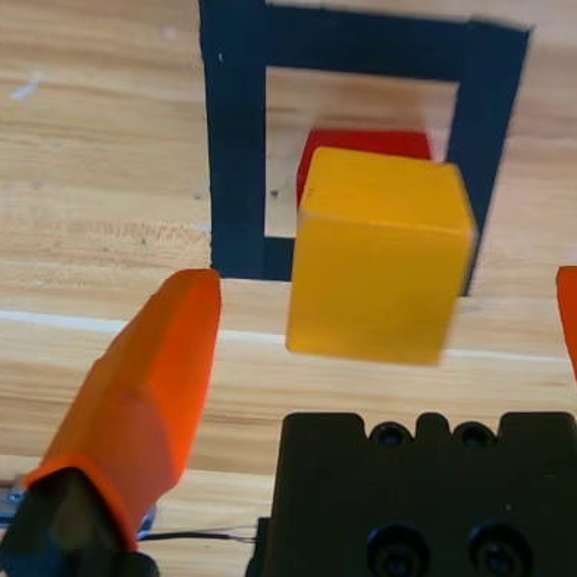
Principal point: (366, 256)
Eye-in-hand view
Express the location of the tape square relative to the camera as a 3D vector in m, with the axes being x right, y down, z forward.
(-0.045, -0.040, 0.197)
